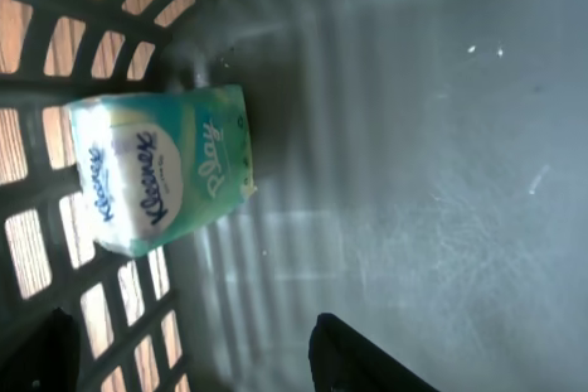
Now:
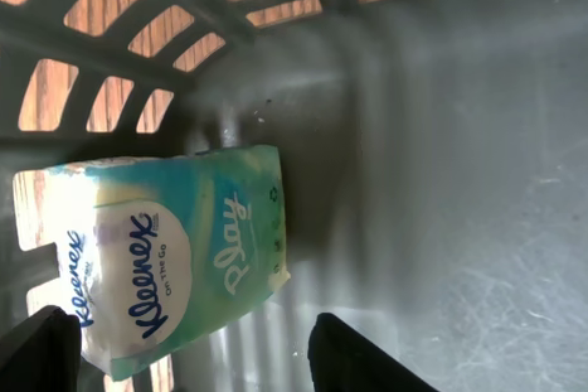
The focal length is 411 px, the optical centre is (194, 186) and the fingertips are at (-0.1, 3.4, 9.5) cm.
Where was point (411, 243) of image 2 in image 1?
[347, 155]
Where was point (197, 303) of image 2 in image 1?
[188, 201]
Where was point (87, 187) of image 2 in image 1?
[103, 112]
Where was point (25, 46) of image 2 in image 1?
[51, 6]
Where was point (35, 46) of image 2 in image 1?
[57, 5]
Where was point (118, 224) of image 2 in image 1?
[128, 139]
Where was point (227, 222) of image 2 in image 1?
[206, 141]
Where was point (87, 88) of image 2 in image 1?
[92, 41]
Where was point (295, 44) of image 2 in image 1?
[250, 0]
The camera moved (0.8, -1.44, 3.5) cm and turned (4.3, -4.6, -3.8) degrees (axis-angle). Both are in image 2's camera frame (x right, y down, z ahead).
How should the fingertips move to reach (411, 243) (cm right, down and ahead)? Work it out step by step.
Same point in image 1: (347, 155)
Lens distortion: small
With the camera's turn undone = (347, 155) rotated by (-4.3, 4.6, 3.8) degrees = (386, 197)
Parallax in y = 197 − 243 = -46 px
Pixels from centre = 197 − 186 = 11 px
Depth = (focal length × move down − pixels from centre × move ahead) / parallax = (411 × (-1.44) − 11 × 3.5) / (-46) = (-591.84 − 38.5) / (-46) = -630.34 / (-46) = 13.7 cm
Right of the camera = (x − centre x) × depth / focal length = (411 − 194) × 13.7 / 411 = 7.2 cm
Down from the camera = (y − centre y) × depth / focal length = (243 − 186) × 13.7 / 411 = 1.9 cm
From the fingertips = (right, down, depth) − fingertips = (7.2, 1.9, 13.7) − (-0.1, 3.4, 9.5) = (7.3, -1.5, 4.2) cm
Is that point where the fingertips would close? no
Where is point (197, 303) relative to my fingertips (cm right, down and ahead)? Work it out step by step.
Same point in image 1: (188, 201)
Lens distortion: small
With the camera's turn undone = (188, 201) rotated by (-4.3, 4.6, 3.8) degrees = (219, 233)
Parallax in y = 233 − 303 = -70 px
Pixels from centre = 233 − 186 = 47 px
Depth = (focal length × move down − pixels from centre × move ahead) / parallax = (411 × (-1.44) − 47 × 3.5) / (-70) = (-591.84 − 164.5) / (-70) = -756.34 / (-70) = 10.8 cm
Right of the camera = (x − centre x) × depth / focal length = (197 − 194) × 10.8 / 411 = 0.1 cm
Down from the camera = (y − centre y) × depth / focal length = (303 − 186) × 10.8 / 411 = 3.1 cm
From the fingertips = (right, down, depth) − fingertips = (0.1, 3.1, 10.8) − (-0.1, 3.4, 9.5) = (0.2, -0.3, 1.3) cm
Is that point where the fingertips would close? maybe
